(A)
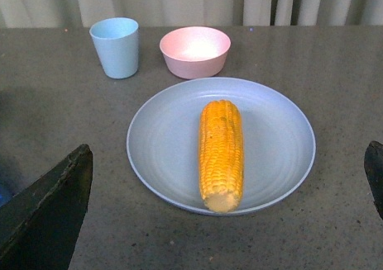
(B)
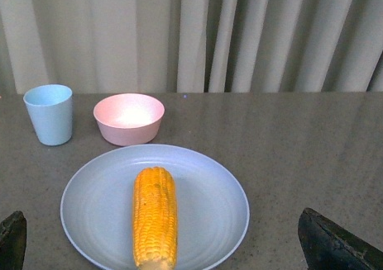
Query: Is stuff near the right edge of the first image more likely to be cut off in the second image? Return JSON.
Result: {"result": "no"}
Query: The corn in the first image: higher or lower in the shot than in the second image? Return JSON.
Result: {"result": "higher"}
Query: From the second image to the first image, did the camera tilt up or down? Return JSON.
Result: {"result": "down"}
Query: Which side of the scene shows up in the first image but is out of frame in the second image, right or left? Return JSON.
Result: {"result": "left"}
